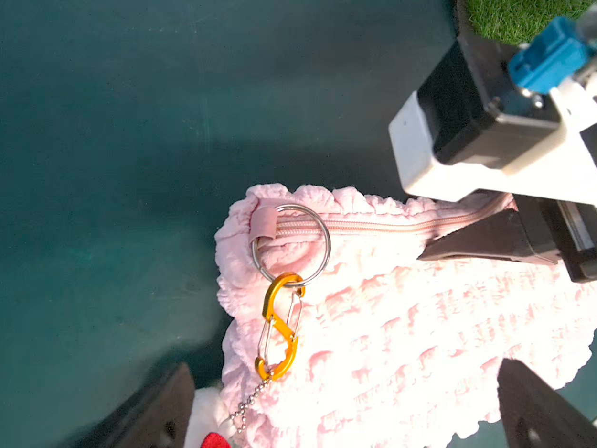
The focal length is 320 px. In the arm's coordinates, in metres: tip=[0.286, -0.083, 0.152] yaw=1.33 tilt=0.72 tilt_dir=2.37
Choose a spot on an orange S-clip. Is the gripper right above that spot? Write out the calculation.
Orange S-clip: pixel (282, 326)
Where the gripper would land: (286, 306)
Offset right in the picture ≈ -0.002 m
Offset up in the picture ≈ -0.008 m
Picture right, in the arm's axes = (cos(yaw), sin(yaw)) = (cos(1.33), sin(1.33)) = (0.238, 0.971)
Picture up, in the arm's axes = (-sin(yaw), cos(yaw)) = (-0.971, 0.238)
Move = offset right × picture right + offset up × picture up = -0.002 × (0.238, 0.971) + (-0.008) × (-0.971, 0.238) = (0.007, -0.004) m
Goal = tip + move = (0.286, -0.083) + (0.007, -0.004) = (0.293, -0.087) m
Length of the move = √(0.007² + (-0.004)²) = 0.008 m
Lined up (within 0.02 m)? 0.008 < 0.02, so yes
